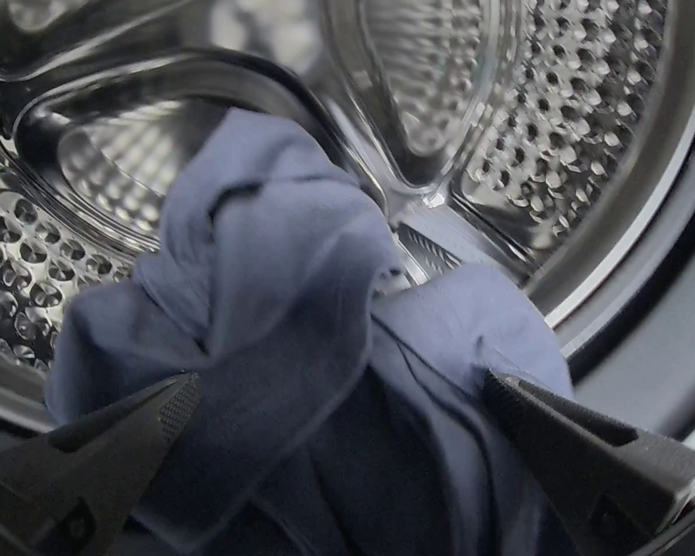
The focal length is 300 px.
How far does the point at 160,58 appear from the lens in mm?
159

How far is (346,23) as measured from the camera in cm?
17.4

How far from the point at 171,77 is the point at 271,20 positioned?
87 mm

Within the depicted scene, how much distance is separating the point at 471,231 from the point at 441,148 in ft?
0.367

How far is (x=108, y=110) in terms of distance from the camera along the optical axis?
0.174 metres

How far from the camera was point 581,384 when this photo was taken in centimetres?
10.3

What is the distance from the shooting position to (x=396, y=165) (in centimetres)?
29.6

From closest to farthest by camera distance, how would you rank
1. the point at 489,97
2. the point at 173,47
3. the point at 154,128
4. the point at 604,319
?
the point at 604,319
the point at 173,47
the point at 154,128
the point at 489,97

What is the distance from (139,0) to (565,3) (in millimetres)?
344

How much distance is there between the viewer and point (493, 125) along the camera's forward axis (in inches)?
10.99

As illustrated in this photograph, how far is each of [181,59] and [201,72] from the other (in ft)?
0.061

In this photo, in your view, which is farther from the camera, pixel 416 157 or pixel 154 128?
pixel 416 157

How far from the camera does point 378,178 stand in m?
0.296

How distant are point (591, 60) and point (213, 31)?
30.3 cm

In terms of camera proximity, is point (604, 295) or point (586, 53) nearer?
point (604, 295)

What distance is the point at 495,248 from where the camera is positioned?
0.243 m

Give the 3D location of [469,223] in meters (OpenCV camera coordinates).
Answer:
(0.124, -0.053, 0.289)

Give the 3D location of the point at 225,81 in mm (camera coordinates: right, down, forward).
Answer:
(-93, -147, 185)

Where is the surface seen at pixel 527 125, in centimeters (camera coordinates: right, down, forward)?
(17.9, -14.2, 24.3)

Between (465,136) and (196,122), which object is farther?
(465,136)

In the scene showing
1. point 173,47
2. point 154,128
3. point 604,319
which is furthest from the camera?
point 154,128

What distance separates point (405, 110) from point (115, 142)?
10.63 inches

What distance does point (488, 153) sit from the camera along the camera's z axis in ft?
0.939
